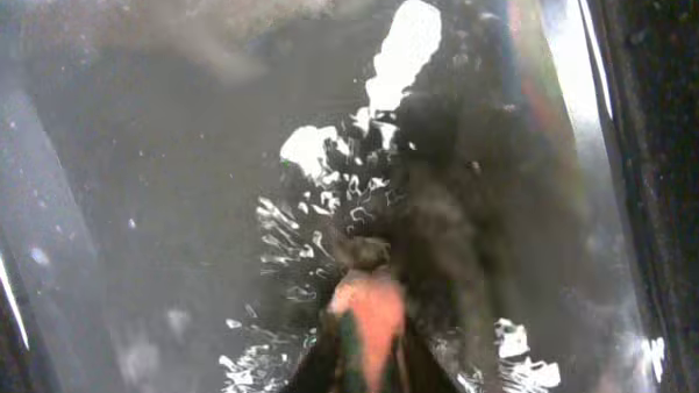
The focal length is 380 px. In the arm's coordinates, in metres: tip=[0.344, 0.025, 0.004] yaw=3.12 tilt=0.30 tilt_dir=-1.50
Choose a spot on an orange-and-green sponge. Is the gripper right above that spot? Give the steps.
Orange-and-green sponge: pixel (371, 314)
Going straight down, the gripper lands at: (369, 313)
Error right in the picture ≈ 0.001 m
Error up in the picture ≈ 0.008 m
Picture right, in the arm's axes = (cos(yaw), sin(yaw)) = (cos(3.12), sin(3.12)) = (-1.000, 0.022)
Picture up, in the arm's axes = (-sin(yaw), cos(yaw)) = (-0.022, -1.000)
Move = error right · picture right + error up · picture up = 0.001 · (-1.000, 0.022) + 0.008 · (-0.022, -1.000) = (-0.001, -0.008) m
Goal = tip + move = (0.344, 0.025) + (-0.001, -0.008) = (0.343, 0.017) m
Length of the move = √((-0.001)² + (-0.008)²) = 0.008 m
Lined up (within 0.02 m)? 0.008 < 0.02, so yes
